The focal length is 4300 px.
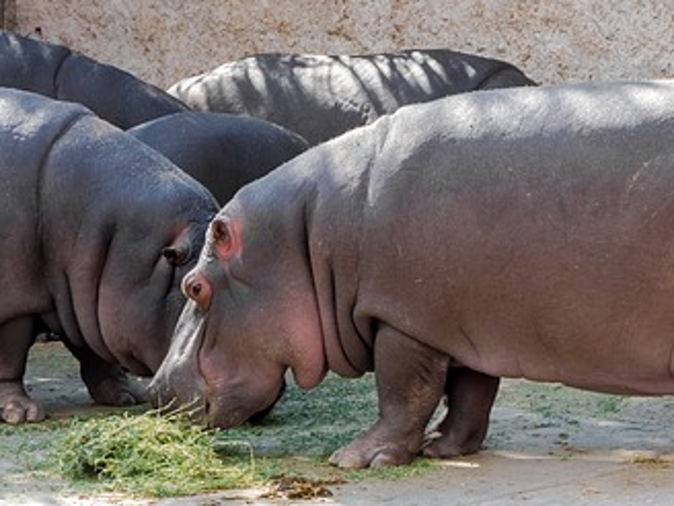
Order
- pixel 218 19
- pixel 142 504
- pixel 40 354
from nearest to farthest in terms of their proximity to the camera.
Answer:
pixel 142 504 → pixel 40 354 → pixel 218 19

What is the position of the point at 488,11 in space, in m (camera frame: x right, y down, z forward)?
(0.73, -1.17, 20.90)

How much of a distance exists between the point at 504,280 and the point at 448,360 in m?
0.50

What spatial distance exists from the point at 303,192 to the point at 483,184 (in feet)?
2.67

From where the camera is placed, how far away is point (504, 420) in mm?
14717

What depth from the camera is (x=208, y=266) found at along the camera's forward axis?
13.4 meters

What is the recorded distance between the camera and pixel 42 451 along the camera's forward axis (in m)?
13.2

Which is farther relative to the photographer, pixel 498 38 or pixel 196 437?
pixel 498 38

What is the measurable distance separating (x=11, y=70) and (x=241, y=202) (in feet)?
22.4

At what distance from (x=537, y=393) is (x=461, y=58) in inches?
159

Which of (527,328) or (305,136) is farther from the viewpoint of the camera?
(305,136)

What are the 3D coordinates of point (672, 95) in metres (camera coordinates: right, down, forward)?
(0.99, -0.46, 12.64)

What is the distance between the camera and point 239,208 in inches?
527

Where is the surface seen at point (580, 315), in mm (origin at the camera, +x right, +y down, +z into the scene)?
(708, 182, 12531)

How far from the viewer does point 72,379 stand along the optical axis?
55.7 feet

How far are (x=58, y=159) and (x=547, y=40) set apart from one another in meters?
6.15

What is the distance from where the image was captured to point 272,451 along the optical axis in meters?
13.4

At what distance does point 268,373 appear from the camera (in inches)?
527

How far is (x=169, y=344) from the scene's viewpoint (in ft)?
47.2

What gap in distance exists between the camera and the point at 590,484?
11.9 metres

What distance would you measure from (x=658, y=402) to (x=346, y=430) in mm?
1555

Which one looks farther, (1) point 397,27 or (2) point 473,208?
(1) point 397,27

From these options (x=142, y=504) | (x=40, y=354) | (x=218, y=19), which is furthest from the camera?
(x=218, y=19)
